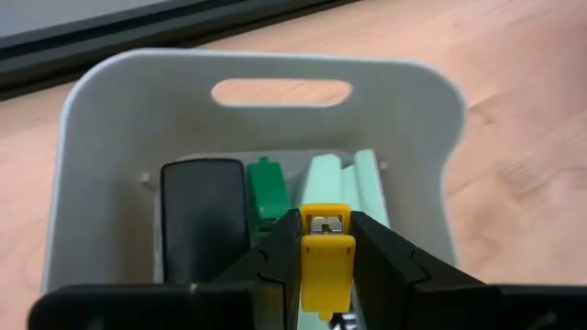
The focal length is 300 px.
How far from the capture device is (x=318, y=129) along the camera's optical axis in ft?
0.48

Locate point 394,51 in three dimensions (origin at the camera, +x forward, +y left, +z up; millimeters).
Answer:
(221, -74, 87)

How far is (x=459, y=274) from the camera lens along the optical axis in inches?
2.44

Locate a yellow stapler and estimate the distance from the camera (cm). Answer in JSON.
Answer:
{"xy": [326, 252], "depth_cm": 8.7}

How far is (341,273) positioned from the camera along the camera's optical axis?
0.292 feet

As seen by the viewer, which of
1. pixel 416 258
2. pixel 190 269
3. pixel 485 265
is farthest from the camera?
pixel 485 265

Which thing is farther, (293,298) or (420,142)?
(420,142)

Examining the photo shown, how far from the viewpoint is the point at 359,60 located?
107 millimetres

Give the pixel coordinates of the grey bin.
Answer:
[119,119]

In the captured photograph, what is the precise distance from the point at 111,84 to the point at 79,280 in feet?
0.20

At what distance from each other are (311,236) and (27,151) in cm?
15.1

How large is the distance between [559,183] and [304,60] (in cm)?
23.4

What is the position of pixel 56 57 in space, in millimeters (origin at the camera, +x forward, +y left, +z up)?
(145, 118, 55)

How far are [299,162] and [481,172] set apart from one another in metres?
0.14

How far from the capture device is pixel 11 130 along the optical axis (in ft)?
0.48

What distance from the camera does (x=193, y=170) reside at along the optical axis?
105 millimetres

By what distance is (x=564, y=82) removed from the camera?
254 mm

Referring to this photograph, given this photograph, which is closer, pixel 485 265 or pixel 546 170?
pixel 485 265

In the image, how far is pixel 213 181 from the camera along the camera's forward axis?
10.6 centimetres
